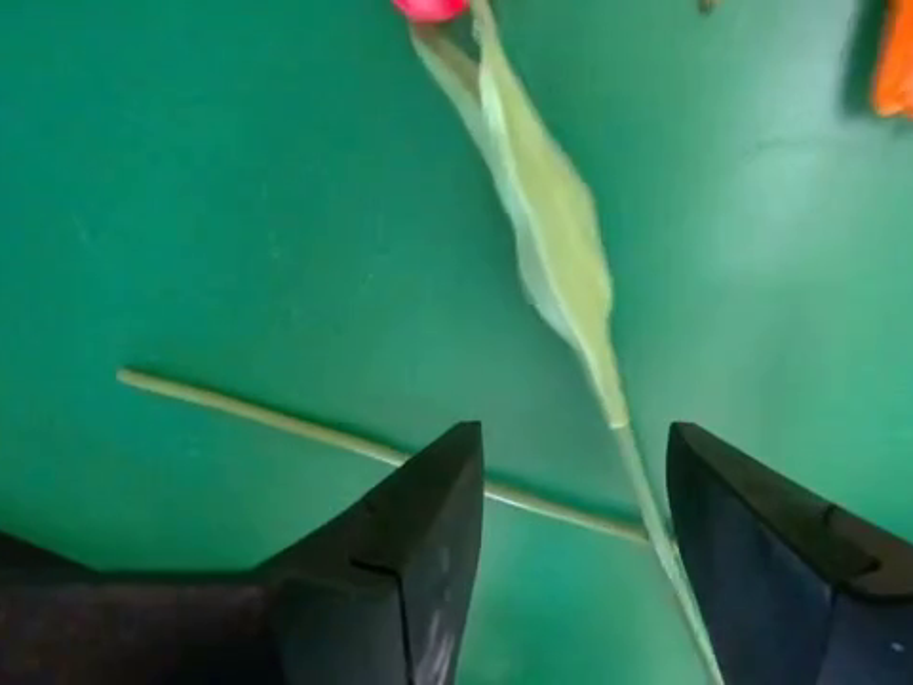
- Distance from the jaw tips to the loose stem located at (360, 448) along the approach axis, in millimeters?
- Around 87 mm
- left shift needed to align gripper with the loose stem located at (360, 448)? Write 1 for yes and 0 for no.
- 1
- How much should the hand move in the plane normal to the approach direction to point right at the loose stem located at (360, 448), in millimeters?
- Left: 65 mm / down: 50 mm
